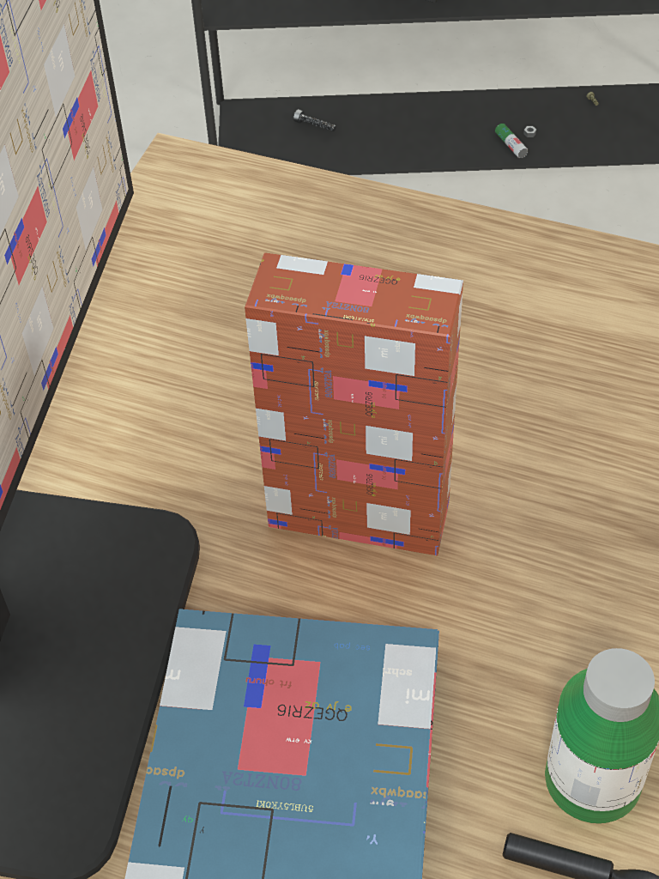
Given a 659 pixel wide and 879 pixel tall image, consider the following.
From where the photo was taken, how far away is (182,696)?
720 millimetres

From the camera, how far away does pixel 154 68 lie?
2.302 metres

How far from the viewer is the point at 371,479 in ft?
2.477

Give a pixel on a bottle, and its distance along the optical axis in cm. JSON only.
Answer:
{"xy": [604, 737], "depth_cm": 64.0}

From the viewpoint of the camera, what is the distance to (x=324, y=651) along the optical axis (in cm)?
73.4

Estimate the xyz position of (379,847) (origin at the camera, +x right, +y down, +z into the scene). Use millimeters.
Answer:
(24, 192, 668)

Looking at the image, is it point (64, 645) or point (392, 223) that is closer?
point (64, 645)

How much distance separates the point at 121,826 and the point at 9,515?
0.659 feet

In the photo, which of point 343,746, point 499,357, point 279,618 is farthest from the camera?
point 499,357

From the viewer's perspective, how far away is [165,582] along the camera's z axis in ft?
2.562

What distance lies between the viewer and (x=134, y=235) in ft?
3.170

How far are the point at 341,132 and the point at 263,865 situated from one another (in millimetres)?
1657

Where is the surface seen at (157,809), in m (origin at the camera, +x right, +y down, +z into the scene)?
(-0.083, 0.177, 0.683)

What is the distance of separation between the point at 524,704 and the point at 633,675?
0.382ft

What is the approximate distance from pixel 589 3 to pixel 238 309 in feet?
3.930

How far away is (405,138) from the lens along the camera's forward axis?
2.166 metres

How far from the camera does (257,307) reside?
669mm

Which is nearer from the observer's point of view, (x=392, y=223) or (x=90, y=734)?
(x=90, y=734)
